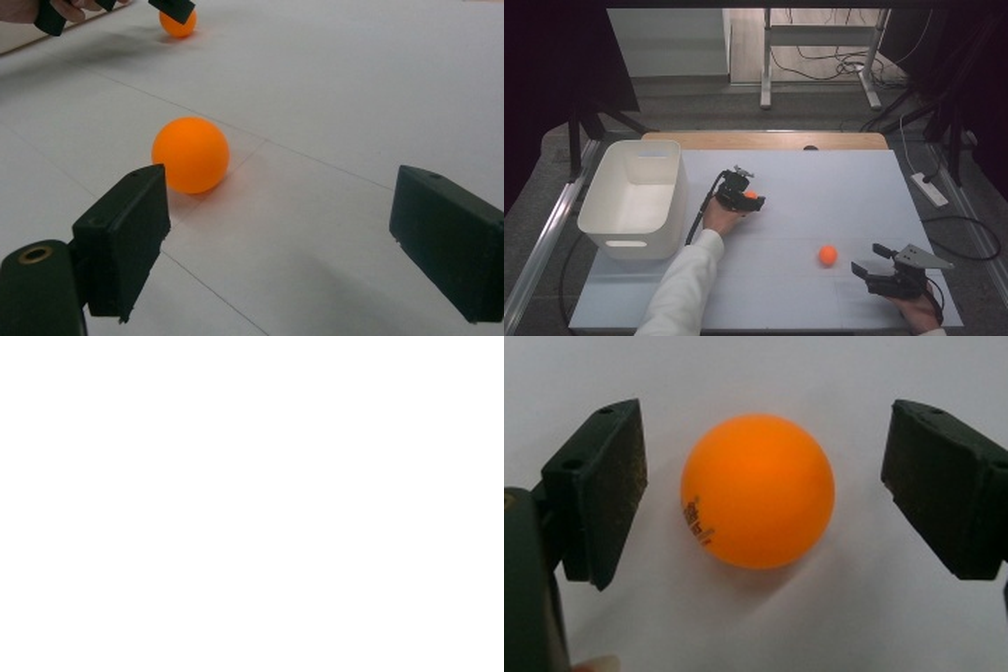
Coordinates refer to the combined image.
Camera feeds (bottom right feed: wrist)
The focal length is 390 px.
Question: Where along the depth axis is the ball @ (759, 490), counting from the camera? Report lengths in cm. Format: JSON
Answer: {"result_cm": 8.4}

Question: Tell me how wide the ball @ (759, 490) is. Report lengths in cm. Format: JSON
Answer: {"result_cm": 3.6}

